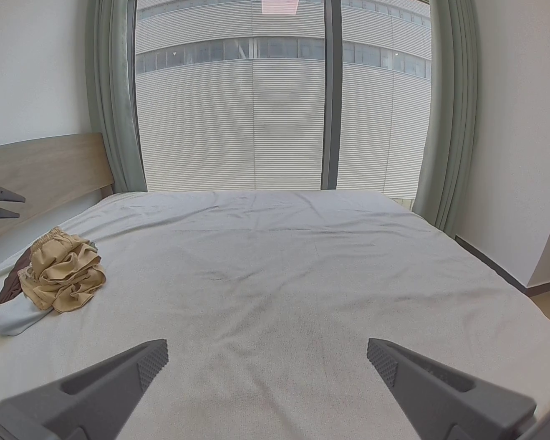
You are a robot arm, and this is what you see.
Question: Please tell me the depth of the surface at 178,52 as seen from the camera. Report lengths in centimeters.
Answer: 123.7 cm.

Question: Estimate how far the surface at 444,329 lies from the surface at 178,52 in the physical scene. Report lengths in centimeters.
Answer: 196.0 cm.

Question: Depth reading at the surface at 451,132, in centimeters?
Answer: 121.3 cm.

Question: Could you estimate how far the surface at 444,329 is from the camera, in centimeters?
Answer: 35.1 cm.

